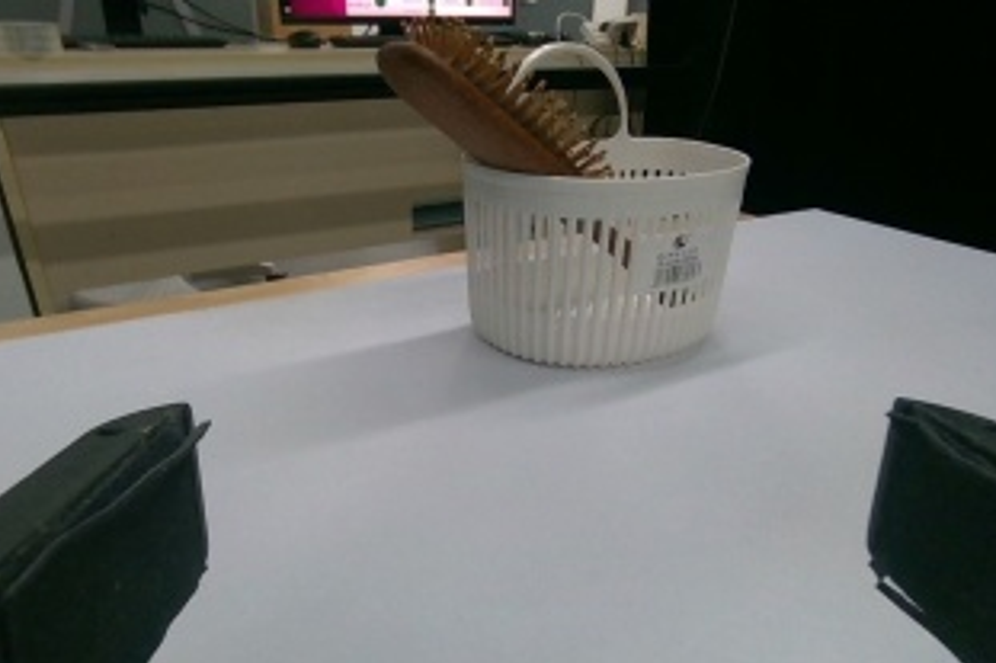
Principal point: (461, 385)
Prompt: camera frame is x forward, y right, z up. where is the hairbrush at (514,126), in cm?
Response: [31.3, 2.3, 11.6]

